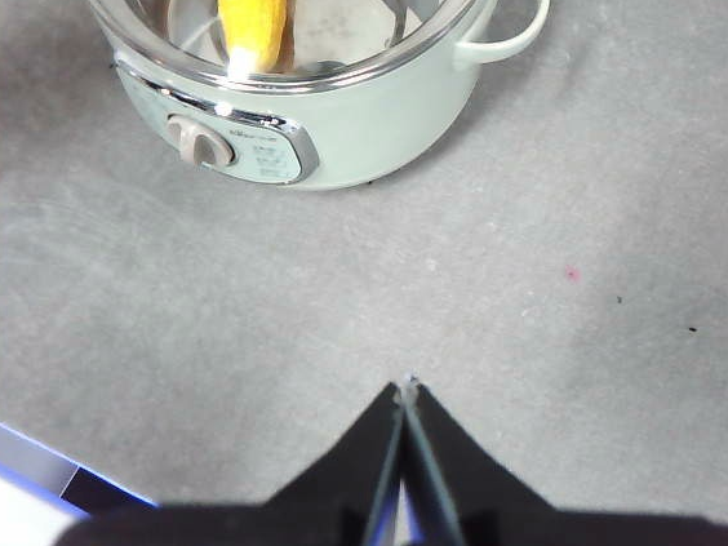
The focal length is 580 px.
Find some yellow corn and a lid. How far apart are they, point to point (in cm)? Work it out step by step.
Yellow corn: pixel (252, 1), depth ~ 35.3 cm
Lid: pixel (238, 32), depth ~ 35.1 cm
Offset in the image plane ~ 2.1 cm
Depth offset = 35.3 - 35.1 = 0.2 cm
Distance = sqrt(offset in the image plane**2 + depth offset**2) = sqrt(2.1**2 + 0.2**2) = 2.1 cm
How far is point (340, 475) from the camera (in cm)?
8.7
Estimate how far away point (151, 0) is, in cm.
38.4
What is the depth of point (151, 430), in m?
0.376
